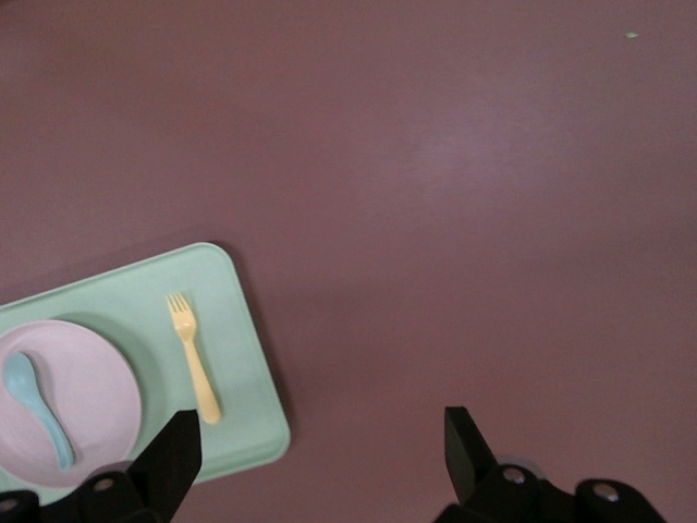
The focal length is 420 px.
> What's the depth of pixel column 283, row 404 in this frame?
It's about 49.2 cm away.
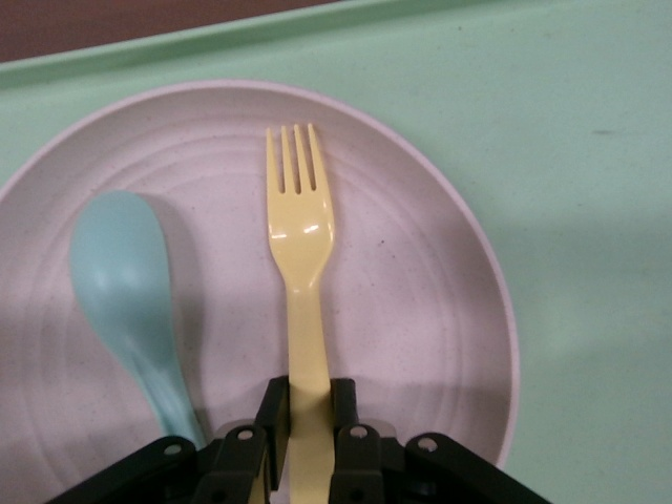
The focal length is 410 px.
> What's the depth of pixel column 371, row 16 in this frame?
It's about 15.5 cm away.
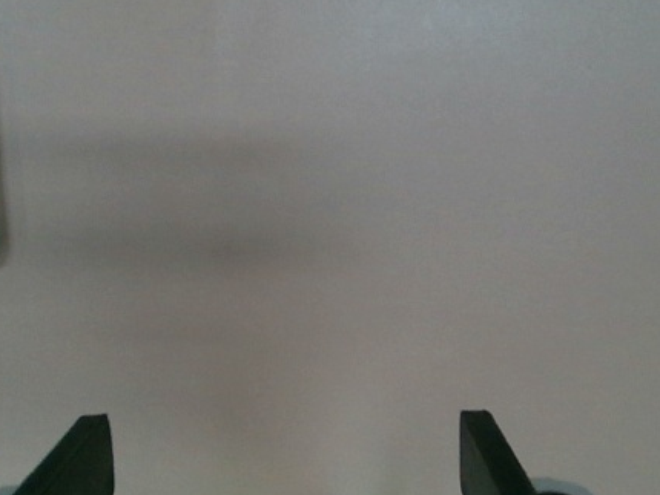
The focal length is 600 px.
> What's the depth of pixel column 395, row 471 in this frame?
It's about 69.1 cm away.
